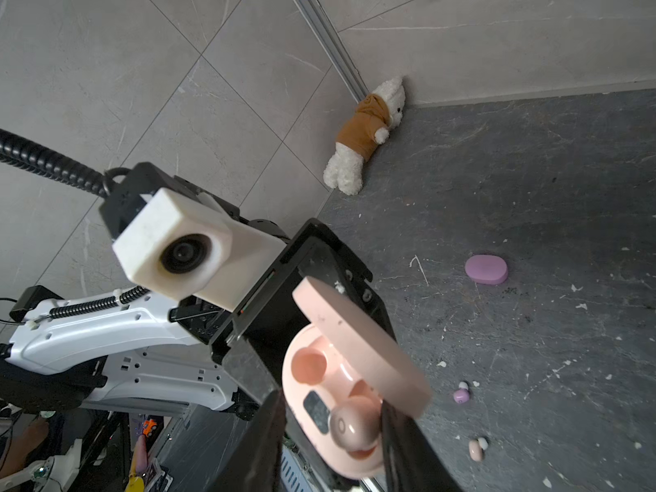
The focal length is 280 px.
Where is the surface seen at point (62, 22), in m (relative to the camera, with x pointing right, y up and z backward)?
(-0.454, 0.358, -0.487)

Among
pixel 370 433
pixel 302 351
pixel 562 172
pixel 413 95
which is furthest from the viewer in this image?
pixel 413 95

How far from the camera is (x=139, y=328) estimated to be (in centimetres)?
27.7

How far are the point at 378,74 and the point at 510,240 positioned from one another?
574mm

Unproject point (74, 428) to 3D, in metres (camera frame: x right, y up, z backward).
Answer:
(-0.895, -0.603, -1.002)

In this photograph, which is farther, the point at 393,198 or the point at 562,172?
the point at 393,198

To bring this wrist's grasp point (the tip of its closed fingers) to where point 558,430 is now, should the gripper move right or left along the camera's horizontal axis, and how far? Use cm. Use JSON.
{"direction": "right", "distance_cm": 26.8}

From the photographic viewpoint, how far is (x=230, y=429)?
2.086 ft

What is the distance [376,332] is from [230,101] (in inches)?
28.17

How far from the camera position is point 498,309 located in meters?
0.407

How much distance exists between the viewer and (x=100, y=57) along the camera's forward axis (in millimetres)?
525

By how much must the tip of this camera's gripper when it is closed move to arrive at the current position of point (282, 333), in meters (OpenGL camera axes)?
(-0.030, 0.004, -0.066)

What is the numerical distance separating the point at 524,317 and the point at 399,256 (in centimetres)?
23.4

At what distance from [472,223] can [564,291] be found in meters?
0.170

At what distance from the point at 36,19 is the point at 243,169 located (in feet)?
1.318

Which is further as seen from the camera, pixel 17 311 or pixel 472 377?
pixel 472 377

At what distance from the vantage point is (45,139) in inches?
20.23

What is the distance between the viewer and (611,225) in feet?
1.199

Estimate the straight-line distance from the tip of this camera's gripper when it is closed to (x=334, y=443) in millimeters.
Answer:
15

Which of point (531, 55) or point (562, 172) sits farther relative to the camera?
point (531, 55)

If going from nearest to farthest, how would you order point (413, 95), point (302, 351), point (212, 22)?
point (302, 351)
point (212, 22)
point (413, 95)

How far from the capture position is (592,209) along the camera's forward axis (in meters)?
0.387

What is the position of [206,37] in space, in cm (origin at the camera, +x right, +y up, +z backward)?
(-26.3, 42.3, -60.9)

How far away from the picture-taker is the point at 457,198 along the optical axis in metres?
0.535

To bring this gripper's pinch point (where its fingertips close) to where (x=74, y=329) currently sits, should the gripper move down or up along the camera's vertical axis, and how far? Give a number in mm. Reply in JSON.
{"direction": "down", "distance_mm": 26}

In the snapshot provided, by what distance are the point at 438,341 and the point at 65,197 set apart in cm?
73.4

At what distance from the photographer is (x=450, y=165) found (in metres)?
0.581
